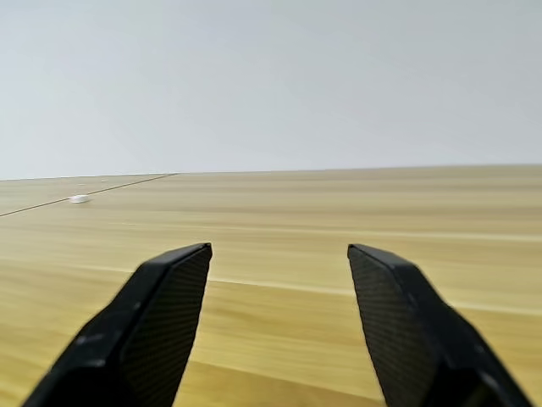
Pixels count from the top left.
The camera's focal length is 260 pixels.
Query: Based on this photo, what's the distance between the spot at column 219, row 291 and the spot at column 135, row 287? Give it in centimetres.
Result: 14.4 centimetres
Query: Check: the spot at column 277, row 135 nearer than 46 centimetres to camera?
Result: no
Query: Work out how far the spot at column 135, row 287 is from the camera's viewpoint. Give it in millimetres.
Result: 64 millimetres
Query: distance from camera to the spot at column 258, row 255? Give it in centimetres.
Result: 25.2 centimetres
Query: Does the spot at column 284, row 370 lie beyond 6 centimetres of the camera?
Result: yes
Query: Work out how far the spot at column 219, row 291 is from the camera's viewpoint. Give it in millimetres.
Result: 203 millimetres
